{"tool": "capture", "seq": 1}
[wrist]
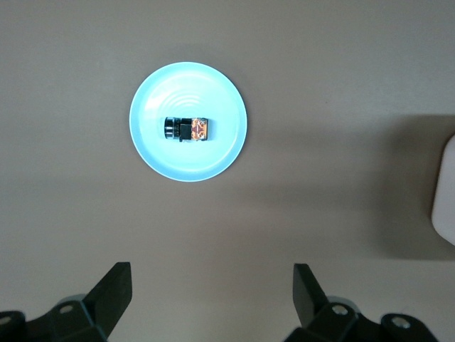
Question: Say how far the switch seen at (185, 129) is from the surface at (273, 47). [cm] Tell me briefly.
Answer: 18.7cm

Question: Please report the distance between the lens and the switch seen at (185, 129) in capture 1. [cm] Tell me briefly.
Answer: Roughly 42.3cm from the viewpoint.

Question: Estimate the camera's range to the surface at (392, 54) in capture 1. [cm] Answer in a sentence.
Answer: The surface at (392, 54) in capture 1 sits about 42.5cm away.

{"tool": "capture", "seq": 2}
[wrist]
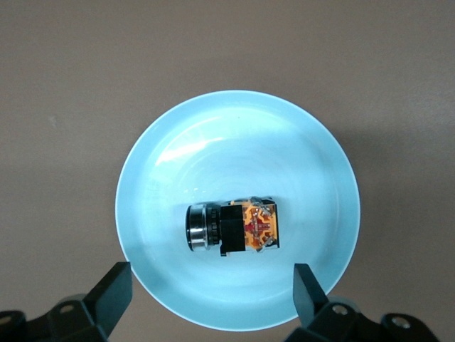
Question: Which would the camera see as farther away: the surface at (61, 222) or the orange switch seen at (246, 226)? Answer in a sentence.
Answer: That's the surface at (61, 222).

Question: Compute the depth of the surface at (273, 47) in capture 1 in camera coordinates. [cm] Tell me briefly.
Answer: Around 42.5cm.

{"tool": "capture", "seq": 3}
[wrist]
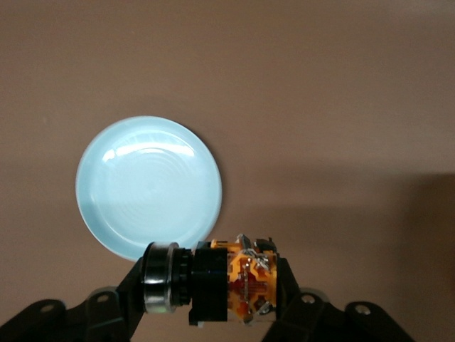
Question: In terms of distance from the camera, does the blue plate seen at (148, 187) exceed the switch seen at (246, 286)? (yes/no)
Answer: Yes.

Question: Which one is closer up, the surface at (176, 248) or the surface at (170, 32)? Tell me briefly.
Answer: The surface at (176, 248), it seems.

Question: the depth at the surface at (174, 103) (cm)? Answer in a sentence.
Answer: It's about 35.7cm away.

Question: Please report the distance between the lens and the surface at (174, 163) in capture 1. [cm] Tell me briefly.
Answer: Roughly 45.9cm from the viewpoint.

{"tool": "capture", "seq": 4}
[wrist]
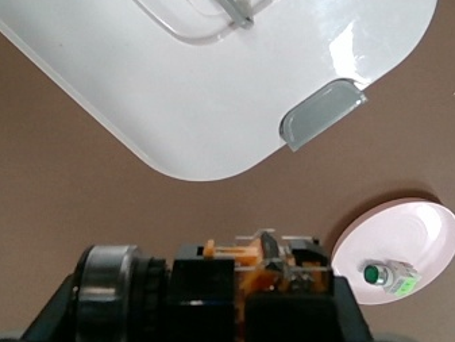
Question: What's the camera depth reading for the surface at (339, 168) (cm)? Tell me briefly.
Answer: Looks like 60.2cm.

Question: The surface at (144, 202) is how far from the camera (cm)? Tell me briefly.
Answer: About 57.3cm from the camera.

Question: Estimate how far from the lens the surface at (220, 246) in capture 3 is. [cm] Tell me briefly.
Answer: Roughly 14.6cm from the viewpoint.

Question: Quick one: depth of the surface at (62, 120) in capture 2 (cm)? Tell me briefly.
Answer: 23.0cm or so.

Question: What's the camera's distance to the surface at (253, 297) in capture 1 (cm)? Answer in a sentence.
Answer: Its depth is about 51.4cm.

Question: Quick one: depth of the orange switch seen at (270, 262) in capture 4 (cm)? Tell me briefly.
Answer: 14.1cm or so.

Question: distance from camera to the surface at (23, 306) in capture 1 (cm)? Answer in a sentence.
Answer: It's 52.1cm away.

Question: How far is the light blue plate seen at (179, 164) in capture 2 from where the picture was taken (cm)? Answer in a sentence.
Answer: I'd say 22.1cm.

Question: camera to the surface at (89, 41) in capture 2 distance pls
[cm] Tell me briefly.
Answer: Estimated at 22.2cm.

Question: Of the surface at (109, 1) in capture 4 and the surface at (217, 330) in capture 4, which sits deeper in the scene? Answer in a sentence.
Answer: The surface at (109, 1) in capture 4, it's more distant.

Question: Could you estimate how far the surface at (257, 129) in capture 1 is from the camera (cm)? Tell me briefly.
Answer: About 45.1cm.

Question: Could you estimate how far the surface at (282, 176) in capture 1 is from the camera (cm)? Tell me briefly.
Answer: Roughly 46.7cm.

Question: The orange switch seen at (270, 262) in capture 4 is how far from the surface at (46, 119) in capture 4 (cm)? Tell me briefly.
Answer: About 39.9cm.

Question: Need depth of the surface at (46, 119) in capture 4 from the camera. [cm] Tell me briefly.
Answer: About 49.0cm from the camera.

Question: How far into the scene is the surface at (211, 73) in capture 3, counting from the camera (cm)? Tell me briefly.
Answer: Roughly 35.4cm from the viewpoint.

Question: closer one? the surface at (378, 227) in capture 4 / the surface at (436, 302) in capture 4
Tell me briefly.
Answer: The surface at (378, 227) in capture 4, I think.

